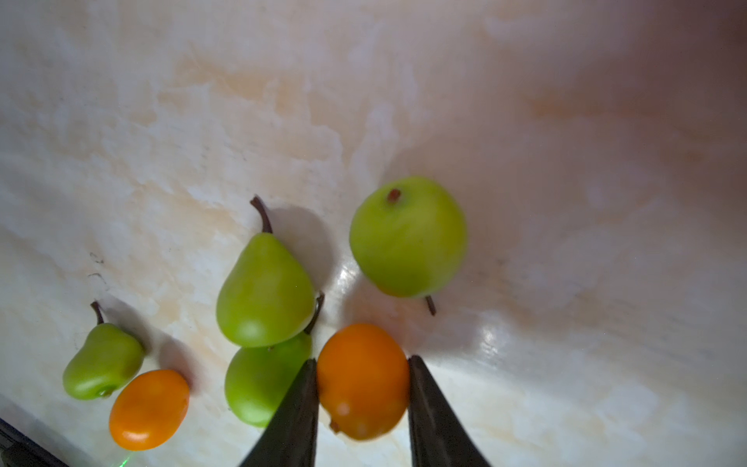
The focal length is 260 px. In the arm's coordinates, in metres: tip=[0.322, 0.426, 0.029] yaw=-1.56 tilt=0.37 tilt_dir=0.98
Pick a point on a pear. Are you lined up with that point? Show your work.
Pear: pixel (107, 360)
Going straight down, the gripper lands at: (362, 372)
Error right in the picture: about -0.131 m
Error up in the picture: about -0.024 m, after correcting for the viewing angle (in raw pixels, the point is above the landing spot)
Picture right, in the arm's axes = (cos(yaw), sin(yaw)) = (cos(-1.56), sin(-1.56)) = (0.011, -1.000)
Picture up, in the arm's axes = (-sin(yaw), cos(yaw)) = (1.000, 0.011)
Move = error right * picture right + error up * picture up = -0.131 * (0.011, -1.000) + (-0.024) * (1.000, 0.011) = (-0.025, 0.131) m
Goal = tip + move = (0.322, 0.426) + (-0.025, 0.131) = (0.297, 0.557) m
Distance to move = sqrt((-0.025)^2 + 0.131^2) = 0.133 m
Lined up (within 0.02 m)? 0.133 >= 0.02, so no
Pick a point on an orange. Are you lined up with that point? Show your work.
Orange: pixel (362, 365)
Going straight down, the gripper lands at: (362, 372)
Error right in the picture: about 0.004 m
Error up in the picture: about 0.013 m
Picture right, in the arm's axes = (cos(yaw), sin(yaw)) = (cos(-1.56), sin(-1.56)) = (0.011, -1.000)
Picture up, in the arm's axes = (-sin(yaw), cos(yaw)) = (1.000, 0.011)
Move = error right * picture right + error up * picture up = 0.004 * (0.011, -1.000) + 0.013 * (1.000, 0.011) = (0.013, -0.004) m
Goal = tip + move = (0.322, 0.426) + (0.013, -0.004) = (0.335, 0.422) m
Distance to move = sqrt(0.013^2 + (-0.004)^2) = 0.014 m
Lined up (within 0.02 m)? 0.014 < 0.02, so yes
